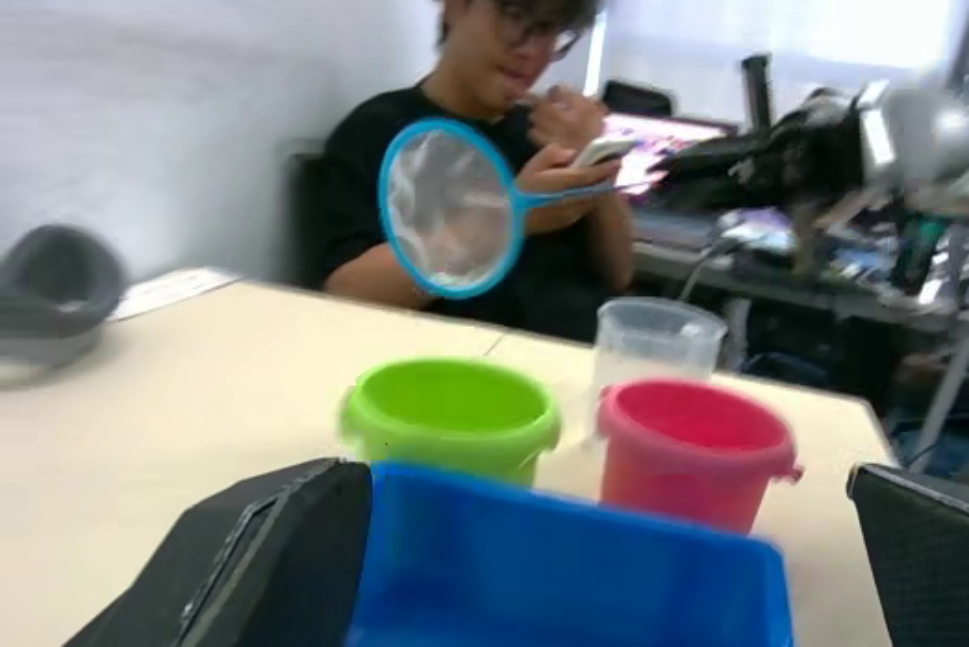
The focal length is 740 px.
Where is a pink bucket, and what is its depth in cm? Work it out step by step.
Position in the image: (697, 453)
Opposite edges: (602, 432), (801, 475)
Size in the image = sqrt((801 - 602)^2 + (475 - 432)^2) = 204 px
Real size: about 11.4 cm
Depth = focal length * real size / size in the image = 740 * 11.4 / 204 = 41.4 cm
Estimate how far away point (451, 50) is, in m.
1.056
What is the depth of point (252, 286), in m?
0.887
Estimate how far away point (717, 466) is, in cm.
38.9
